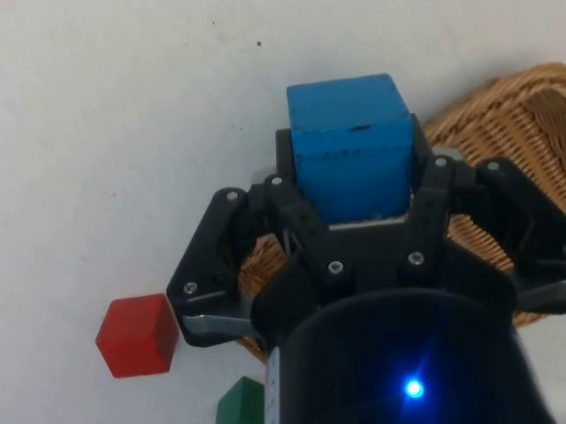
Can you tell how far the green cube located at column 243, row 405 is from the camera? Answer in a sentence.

The green cube located at column 243, row 405 sits 20.3 inches from the camera.

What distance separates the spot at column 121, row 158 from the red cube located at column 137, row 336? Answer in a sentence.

Measured point to point, the spot at column 121, row 158 and the red cube located at column 137, row 336 are 5.7 inches apart.

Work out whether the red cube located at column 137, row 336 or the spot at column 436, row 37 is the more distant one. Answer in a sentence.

In terms of distance to the camera, between the red cube located at column 137, row 336 and the spot at column 436, row 37 the larger belongs to the red cube located at column 137, row 336.

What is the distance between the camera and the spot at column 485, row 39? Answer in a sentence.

The z-distance from the camera to the spot at column 485, row 39 is 13.9 inches.

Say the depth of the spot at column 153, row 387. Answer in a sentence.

The spot at column 153, row 387 appears at a camera distance of 21.7 inches.

